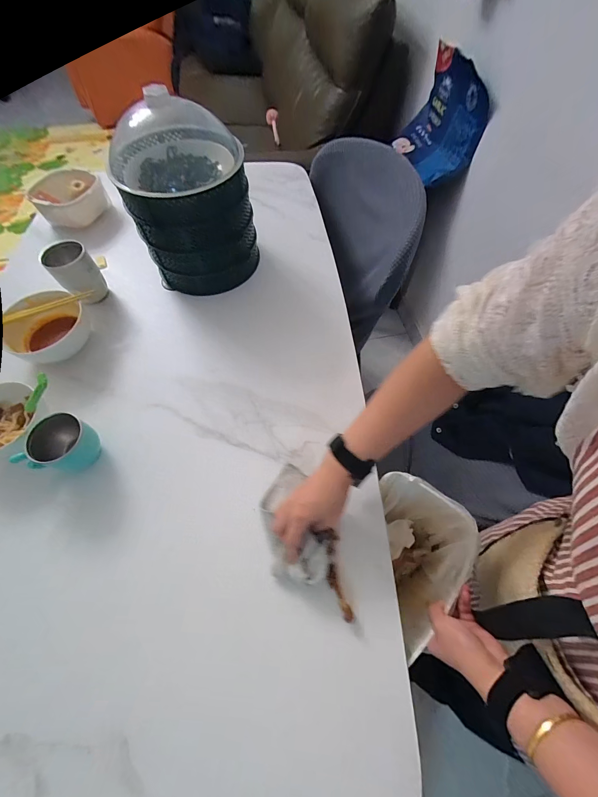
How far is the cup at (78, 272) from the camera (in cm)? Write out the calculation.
Edge pixels: (53, 244), (101, 301)
Actual size ≈ 15.0 cm
Apparent size = sqrt((101 - 53)^2 + (301 - 244)^2) = 75 px
Focal length ≈ 300 px
Depth = focal length * actual size / apparent size = 300 * 15.0 / 75 = 60.0 cm
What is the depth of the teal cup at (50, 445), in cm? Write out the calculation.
Edge pixels: (10, 457), (94, 463)
Actual size ≈ 12.9 cm
Apparent size = sqrt((94 - 10)^2 + (463 - 457)^2) = 84 px
Depth = focal length * actual size / apparent size = 300 * 12.9 / 84 = 46.1 cm
